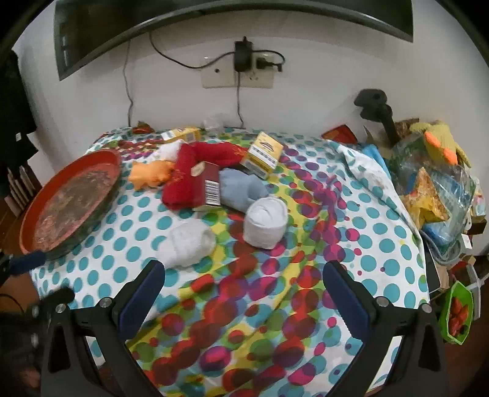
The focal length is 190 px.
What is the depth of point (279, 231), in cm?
19.9
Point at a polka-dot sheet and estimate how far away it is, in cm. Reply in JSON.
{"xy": [247, 321], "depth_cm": 14.9}
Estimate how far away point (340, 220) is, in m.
0.243
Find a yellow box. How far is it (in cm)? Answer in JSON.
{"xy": [262, 157], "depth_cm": 28.6}
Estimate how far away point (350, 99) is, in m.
0.330
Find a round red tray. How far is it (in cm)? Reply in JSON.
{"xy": [90, 191], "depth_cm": 31.2}
